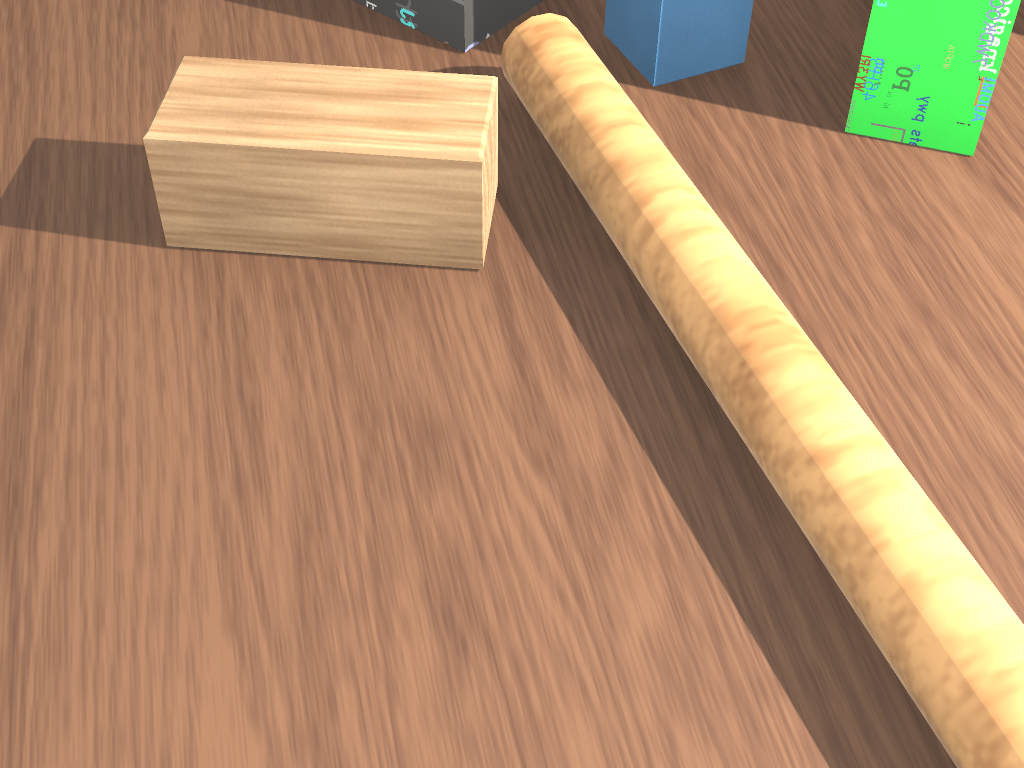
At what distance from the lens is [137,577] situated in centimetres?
28.9

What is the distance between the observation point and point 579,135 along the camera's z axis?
0.36 meters

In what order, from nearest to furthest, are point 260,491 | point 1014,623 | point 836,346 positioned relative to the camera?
point 1014,623
point 260,491
point 836,346

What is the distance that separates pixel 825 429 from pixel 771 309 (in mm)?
37

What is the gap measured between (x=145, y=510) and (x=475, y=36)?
0.640ft

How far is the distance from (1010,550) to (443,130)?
6.39 inches

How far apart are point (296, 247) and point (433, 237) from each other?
3.6 centimetres

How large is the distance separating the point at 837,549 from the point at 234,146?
6.71 inches

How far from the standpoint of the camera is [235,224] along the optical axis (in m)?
0.35

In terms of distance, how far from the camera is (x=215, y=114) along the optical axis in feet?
1.12

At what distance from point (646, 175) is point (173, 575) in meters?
0.15

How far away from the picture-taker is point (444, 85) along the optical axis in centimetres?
35.1

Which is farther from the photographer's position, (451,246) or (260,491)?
(451,246)

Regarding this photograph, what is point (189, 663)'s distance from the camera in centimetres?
27.5

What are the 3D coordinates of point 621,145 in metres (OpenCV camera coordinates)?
(0.028, -0.061, 0.352)

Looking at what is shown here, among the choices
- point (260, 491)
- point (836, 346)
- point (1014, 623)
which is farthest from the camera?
point (836, 346)

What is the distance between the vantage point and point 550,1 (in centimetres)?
44.7

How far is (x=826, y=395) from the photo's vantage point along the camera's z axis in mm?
292

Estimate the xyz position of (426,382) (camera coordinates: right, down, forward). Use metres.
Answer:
(-0.020, 0.000, 0.329)

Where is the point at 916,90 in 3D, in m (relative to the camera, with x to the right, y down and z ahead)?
(0.112, -0.081, 0.382)

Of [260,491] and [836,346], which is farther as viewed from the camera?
[836,346]

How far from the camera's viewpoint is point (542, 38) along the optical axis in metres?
0.39

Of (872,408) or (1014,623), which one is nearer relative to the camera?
(1014,623)
